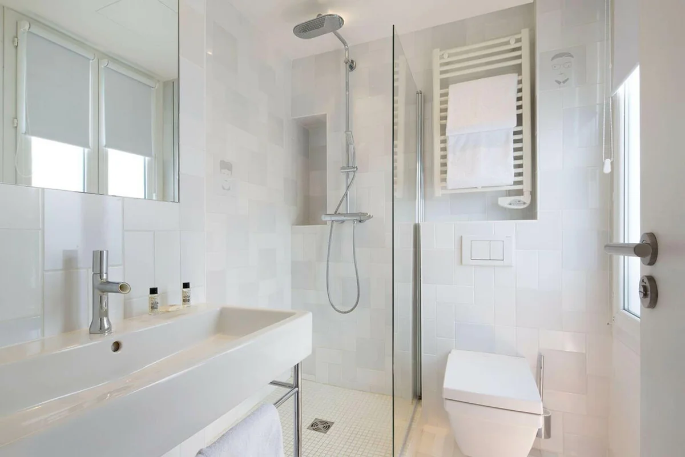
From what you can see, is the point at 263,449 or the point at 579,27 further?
the point at 579,27

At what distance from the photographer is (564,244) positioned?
160 cm

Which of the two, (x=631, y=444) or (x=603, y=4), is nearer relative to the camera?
(x=631, y=444)

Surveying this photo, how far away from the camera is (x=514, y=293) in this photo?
1.68 meters

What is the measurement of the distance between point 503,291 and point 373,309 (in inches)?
27.4

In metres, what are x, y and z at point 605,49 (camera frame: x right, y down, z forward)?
(1.28, -0.87, 1.56)

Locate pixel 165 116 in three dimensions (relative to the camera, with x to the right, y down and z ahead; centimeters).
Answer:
(-64, -41, 116)

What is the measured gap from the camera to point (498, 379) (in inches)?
54.4

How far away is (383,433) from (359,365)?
1.21 ft

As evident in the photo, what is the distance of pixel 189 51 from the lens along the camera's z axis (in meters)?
1.24

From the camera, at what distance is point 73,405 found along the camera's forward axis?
512 mm

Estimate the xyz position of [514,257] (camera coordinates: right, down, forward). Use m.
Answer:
(0.90, 0.15, 1.67)

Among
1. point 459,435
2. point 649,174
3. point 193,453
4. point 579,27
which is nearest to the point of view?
point 649,174

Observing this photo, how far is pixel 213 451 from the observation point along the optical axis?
70 centimetres

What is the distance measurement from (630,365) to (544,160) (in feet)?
3.21

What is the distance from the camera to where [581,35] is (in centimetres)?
160

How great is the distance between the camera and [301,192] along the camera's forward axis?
201 cm

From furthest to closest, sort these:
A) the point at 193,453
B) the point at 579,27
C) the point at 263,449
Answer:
the point at 579,27, the point at 193,453, the point at 263,449

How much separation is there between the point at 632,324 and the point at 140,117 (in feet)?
6.58

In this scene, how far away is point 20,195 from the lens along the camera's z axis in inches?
29.7

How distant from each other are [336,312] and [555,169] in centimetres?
138

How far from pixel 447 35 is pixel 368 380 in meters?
2.08

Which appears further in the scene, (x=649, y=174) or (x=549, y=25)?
(x=549, y=25)
